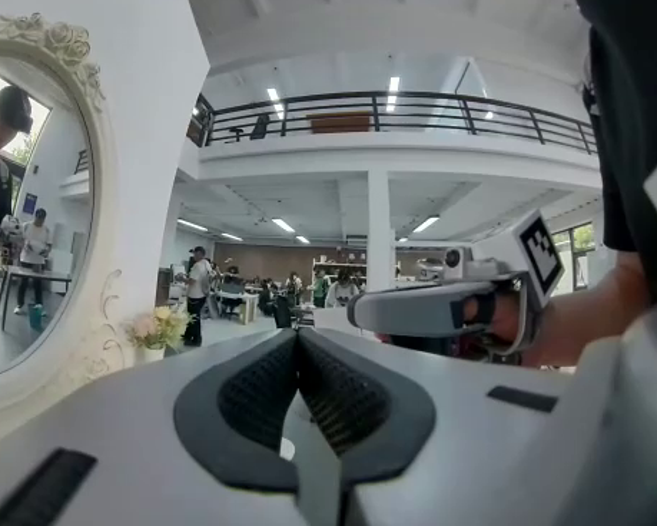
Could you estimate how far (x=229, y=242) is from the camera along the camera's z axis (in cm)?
488.9

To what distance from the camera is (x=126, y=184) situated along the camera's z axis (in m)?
0.36

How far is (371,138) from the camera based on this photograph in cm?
221.7

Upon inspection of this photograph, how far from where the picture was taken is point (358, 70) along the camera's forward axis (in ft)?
9.83

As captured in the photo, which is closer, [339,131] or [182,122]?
[182,122]

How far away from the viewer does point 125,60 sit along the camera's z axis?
0.24 metres

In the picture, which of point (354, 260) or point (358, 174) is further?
point (354, 260)

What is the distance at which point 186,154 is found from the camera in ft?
7.21

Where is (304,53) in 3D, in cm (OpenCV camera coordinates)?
(-27.7, -326.0, 244.5)

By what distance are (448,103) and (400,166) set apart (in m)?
1.67

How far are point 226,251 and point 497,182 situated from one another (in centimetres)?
537.7

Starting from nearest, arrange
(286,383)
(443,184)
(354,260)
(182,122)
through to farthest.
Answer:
(286,383), (182,122), (443,184), (354,260)

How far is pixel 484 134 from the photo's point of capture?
7.926ft

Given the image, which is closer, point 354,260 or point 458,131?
point 458,131

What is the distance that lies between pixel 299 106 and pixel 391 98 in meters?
1.34

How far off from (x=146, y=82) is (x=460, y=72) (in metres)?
4.92

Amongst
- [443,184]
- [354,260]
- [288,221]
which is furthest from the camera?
[354,260]

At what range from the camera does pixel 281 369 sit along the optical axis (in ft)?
0.32

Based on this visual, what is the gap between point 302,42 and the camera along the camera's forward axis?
2287mm

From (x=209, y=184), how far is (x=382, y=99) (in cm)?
276.8

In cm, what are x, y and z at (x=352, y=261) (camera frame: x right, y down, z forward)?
(59.2, -3.0, 528.0)

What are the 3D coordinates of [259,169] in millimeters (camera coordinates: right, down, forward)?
(-837, -1146, 2405)

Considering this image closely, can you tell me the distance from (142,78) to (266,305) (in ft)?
16.84
